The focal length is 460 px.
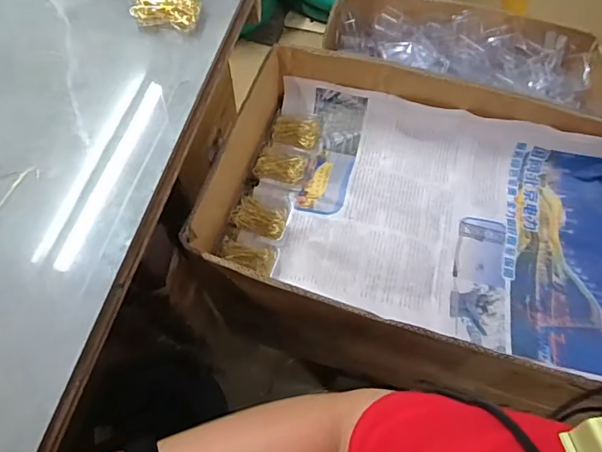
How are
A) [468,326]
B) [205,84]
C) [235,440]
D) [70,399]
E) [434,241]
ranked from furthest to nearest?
1. [434,241]
2. [468,326]
3. [205,84]
4. [70,399]
5. [235,440]

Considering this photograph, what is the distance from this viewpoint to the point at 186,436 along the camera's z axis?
33.2cm

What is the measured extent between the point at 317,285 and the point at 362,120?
0.892 ft

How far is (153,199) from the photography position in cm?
44.6

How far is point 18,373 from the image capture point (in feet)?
1.23

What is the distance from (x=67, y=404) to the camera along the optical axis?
1.216ft

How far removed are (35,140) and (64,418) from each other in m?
0.26

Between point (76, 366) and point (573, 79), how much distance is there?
1.19m

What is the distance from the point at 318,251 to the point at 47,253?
0.33 meters

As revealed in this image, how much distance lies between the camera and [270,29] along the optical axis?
1574 millimetres

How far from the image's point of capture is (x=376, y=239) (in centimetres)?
62.4

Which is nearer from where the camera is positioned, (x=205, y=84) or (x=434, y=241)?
(x=205, y=84)

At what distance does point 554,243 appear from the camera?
2.042 feet

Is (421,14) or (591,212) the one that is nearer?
(591,212)

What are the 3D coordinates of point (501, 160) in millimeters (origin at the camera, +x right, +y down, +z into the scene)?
(306, -101, 674)

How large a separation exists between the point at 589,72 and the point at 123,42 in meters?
1.04

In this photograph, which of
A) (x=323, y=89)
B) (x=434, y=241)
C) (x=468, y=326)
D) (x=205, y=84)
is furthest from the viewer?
(x=323, y=89)

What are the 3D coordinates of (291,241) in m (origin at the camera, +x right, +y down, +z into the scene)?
(-0.010, 0.018, 0.636)

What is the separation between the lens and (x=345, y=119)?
0.71m

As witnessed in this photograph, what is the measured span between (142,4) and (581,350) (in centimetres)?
66.2

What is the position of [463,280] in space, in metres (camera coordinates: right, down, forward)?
(0.221, 0.071, 0.611)

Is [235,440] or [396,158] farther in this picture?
[396,158]

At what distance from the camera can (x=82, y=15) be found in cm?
54.0
